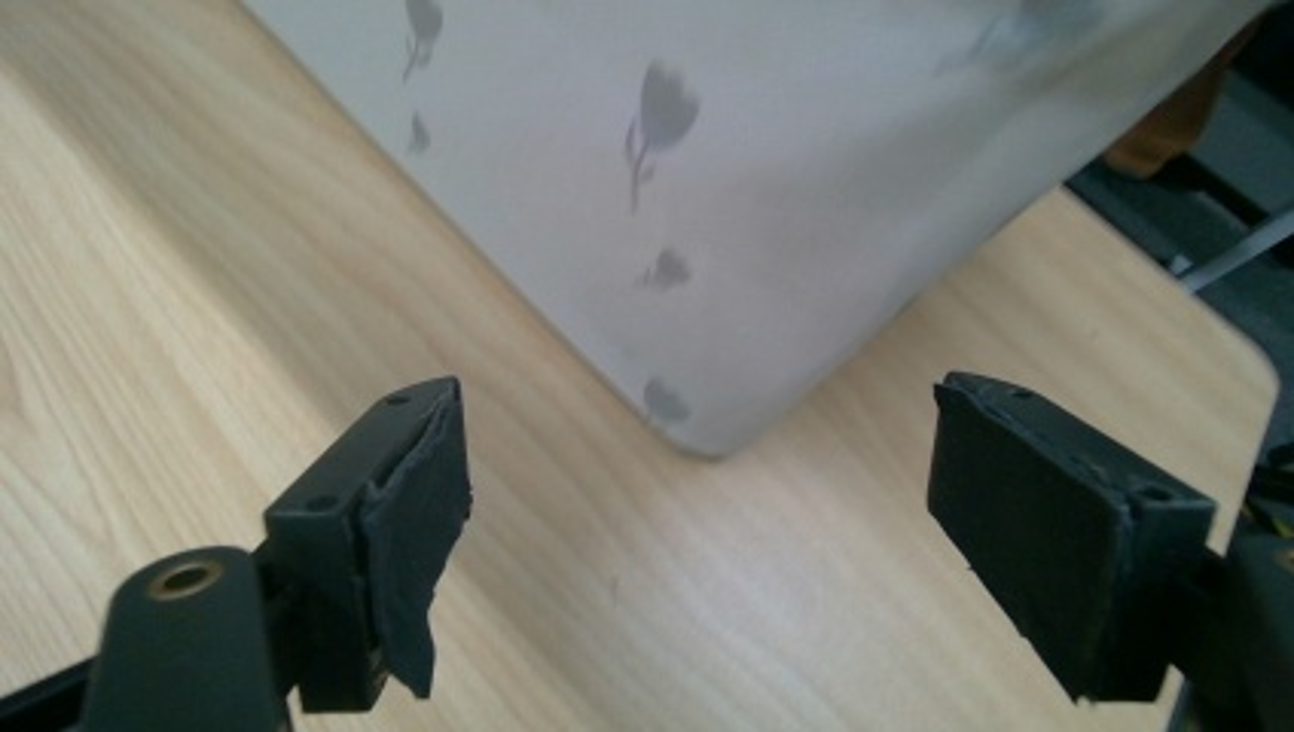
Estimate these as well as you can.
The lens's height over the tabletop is 0.218 meters.
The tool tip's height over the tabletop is 0.123 meters.
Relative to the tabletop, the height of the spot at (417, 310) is 0.000 meters.
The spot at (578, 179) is 0.079 meters above the tabletop.
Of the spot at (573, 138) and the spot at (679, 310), the spot at (573, 138) is higher.
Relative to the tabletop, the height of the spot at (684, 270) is 0.081 meters.
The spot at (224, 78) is 0.000 meters above the tabletop.
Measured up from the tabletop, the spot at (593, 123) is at 0.098 meters.
